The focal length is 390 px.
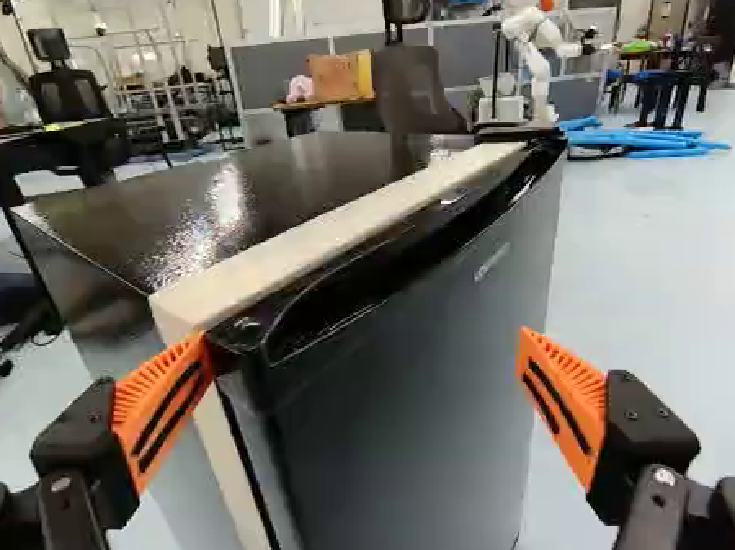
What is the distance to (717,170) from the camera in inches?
111.05

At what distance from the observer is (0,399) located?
1.35 m

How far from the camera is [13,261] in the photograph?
2.51 m

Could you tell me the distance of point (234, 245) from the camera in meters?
0.25

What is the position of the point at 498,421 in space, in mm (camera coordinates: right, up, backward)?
(157, -174, -473)

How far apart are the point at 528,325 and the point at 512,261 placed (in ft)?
0.48

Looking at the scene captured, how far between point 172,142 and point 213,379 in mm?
5988

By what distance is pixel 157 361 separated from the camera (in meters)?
0.15

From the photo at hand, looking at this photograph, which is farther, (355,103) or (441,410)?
(355,103)

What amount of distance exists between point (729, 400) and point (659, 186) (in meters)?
2.10

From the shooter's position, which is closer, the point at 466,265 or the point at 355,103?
the point at 466,265

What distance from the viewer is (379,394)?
0.23 m

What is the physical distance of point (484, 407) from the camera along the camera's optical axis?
410mm

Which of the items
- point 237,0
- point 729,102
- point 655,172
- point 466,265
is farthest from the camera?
point 237,0

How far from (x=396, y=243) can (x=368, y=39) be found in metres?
3.71

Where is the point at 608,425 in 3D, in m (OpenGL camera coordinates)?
(0.074, -0.046, -0.122)

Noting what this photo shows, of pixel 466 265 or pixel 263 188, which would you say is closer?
pixel 466 265

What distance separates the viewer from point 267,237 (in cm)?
25.6

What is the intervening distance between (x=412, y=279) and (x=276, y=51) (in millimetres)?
3539

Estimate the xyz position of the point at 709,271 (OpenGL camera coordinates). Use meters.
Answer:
(1.478, 0.015, -1.666)

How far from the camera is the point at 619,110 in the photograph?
5.08m

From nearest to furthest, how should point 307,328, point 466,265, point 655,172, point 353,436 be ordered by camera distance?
point 307,328
point 353,436
point 466,265
point 655,172

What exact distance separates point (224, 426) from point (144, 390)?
0.267 ft
